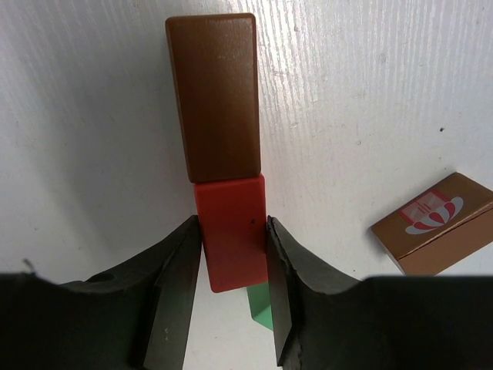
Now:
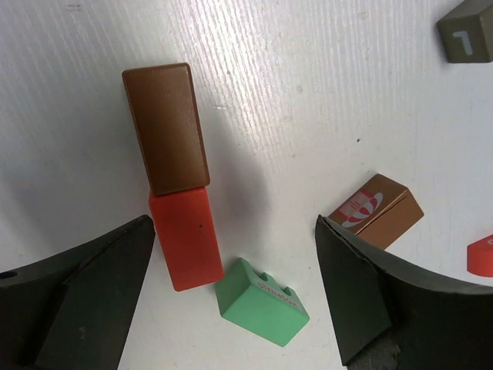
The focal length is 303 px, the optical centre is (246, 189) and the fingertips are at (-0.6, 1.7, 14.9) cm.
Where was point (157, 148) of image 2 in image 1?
[202, 124]
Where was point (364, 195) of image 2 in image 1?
[437, 197]
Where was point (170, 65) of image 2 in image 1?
[230, 16]
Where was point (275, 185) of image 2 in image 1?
[331, 175]
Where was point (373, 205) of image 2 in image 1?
[450, 212]
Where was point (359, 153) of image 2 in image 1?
[439, 145]
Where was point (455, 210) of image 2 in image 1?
out of view
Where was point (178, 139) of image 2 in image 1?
[229, 115]
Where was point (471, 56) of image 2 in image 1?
out of view
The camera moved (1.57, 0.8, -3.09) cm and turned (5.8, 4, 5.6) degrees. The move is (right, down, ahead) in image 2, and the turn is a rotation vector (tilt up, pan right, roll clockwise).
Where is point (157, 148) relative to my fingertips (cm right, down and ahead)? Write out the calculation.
In image 1: (202, 124)
Lens distortion: small
Without the rotation = (202, 124) rotated by (-5.8, -4, -5.6) degrees = (176, 160)
Parallax in x = 176 - 157 = 19 px
Pixels from centre = 176 - 246 = -70 px
Depth = (focal length · move right - pixels from centre · move ahead) / parallax = (303 · 1.57 - (-70) · (-3.09)) / 19 = (475.71 - 216.3) / 19 = 259.41 / 19 = 13.7 cm
Right of the camera = (x - centre x) · depth / focal length = (157 - 246) · 13.7 / 303 = -4.0 cm
Down from the camera = (y - centre y) · depth / focal length = (148 - 189) · 13.7 / 303 = -1.9 cm
Offset = (right, down, depth) - fingertips = (-4.0, -1.9, 13.7) - (-0.6, 1.7, 14.9) = (-3.4, -3.6, -1.2) cm
Would closing now pinch that exact spot? no
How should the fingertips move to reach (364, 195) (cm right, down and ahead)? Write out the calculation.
In image 1: (437, 197)
Lens distortion: small
Without the rotation = (437, 197) rotated by (-5.8, -4, -5.6) degrees = (411, 210)
Parallax in x = 411 - 364 = 47 px
Pixels from centre = 411 - 246 = 165 px
Depth = (focal length · move right - pixels from centre · move ahead) / parallax = (303 · 1.57 - 165 · (-3.09)) / 47 = (475.71 - (-509.85)) / 47 = 985.56 / 47 = 21.0 cm
Right of the camera = (x - centre x) · depth / focal length = (364 - 246) · 21.0 / 303 = 8.2 cm
Down from the camera = (y - centre y) · depth / focal length = (195 - 189) · 21.0 / 303 = 0.4 cm
Offset = (right, down, depth) - fingertips = (8.2, 0.4, 21.0) - (-0.6, 1.7, 14.9) = (8.8, -1.3, 6.1) cm
Would closing now pinch that exact spot? no
